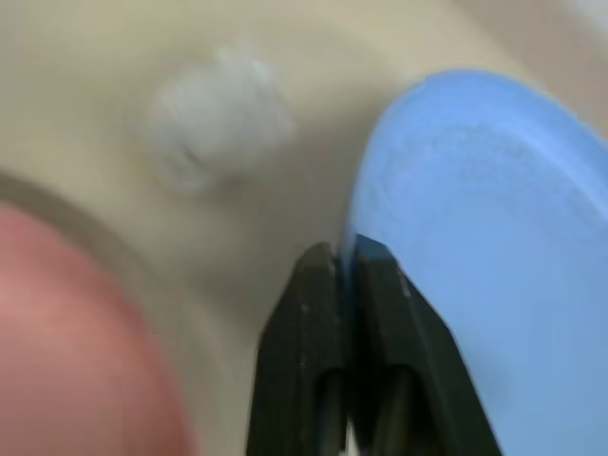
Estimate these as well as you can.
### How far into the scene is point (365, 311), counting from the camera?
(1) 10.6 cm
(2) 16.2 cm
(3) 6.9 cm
(3)

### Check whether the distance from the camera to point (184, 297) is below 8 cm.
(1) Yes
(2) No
(2)

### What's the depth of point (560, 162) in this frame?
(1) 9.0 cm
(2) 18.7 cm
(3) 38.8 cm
(2)

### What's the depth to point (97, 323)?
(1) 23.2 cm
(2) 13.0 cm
(2)

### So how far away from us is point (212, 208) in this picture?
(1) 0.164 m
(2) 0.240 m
(1)

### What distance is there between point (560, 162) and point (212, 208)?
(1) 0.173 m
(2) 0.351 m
(1)

